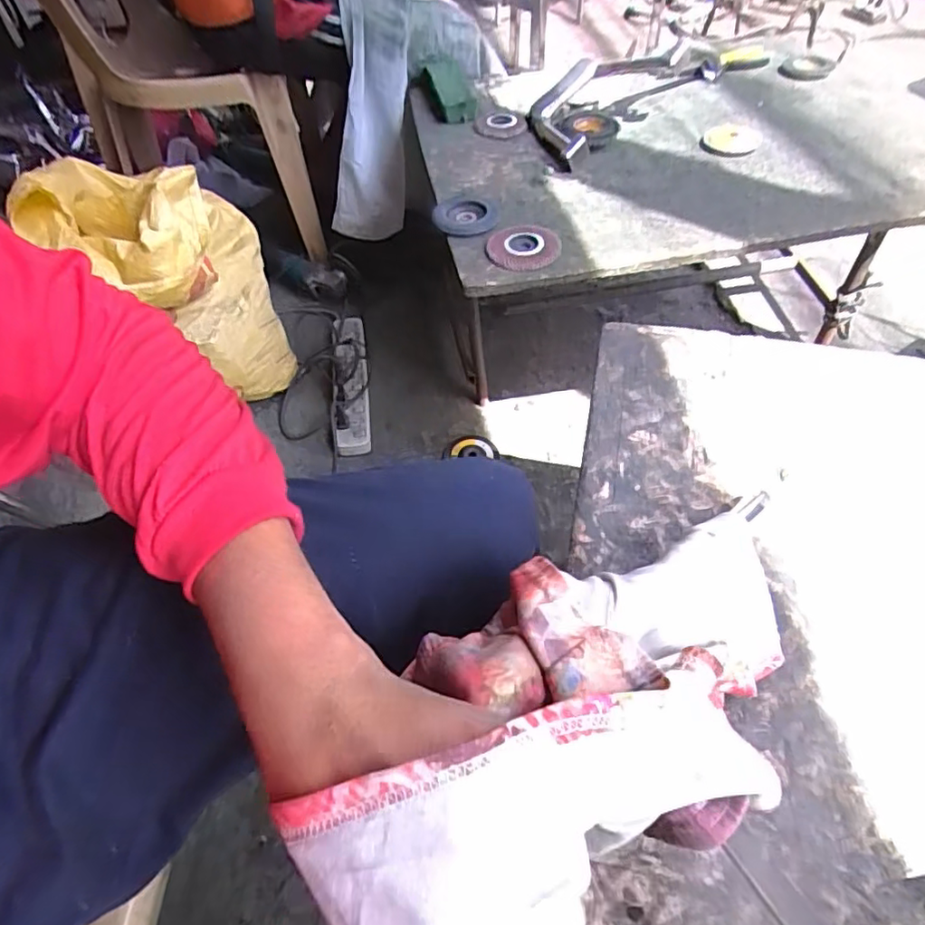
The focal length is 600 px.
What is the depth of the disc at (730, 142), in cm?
90.9
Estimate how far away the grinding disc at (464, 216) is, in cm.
82.6
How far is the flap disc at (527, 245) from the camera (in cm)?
77.2
